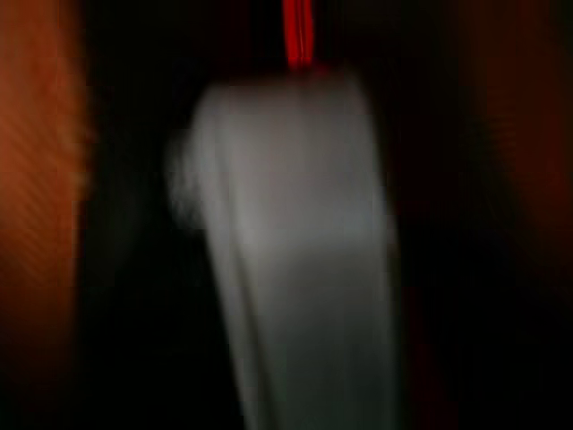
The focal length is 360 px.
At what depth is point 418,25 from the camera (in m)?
0.071

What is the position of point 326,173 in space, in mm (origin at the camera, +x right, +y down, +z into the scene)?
(7, -7, 61)

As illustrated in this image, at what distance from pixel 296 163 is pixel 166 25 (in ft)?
0.117

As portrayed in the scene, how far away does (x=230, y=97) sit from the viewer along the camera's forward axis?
64 mm

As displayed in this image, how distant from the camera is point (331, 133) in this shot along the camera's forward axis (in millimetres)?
62

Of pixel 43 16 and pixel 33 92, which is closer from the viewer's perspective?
pixel 33 92

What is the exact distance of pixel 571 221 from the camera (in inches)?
3.00

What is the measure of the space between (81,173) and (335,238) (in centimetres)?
4.1

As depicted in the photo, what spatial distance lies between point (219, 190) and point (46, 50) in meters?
0.034

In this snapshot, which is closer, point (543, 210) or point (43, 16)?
point (543, 210)

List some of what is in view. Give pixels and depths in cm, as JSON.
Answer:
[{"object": "white box", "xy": [286, 260], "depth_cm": 6.0}]

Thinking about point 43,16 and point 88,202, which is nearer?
point 88,202

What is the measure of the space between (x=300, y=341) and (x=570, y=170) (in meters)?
0.067

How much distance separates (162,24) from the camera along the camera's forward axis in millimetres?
64

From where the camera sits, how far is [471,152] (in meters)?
0.063

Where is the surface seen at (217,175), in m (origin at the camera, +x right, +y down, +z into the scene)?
(-0.012, -0.007, 0.062)

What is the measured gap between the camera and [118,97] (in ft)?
0.172

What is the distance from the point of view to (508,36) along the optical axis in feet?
0.184
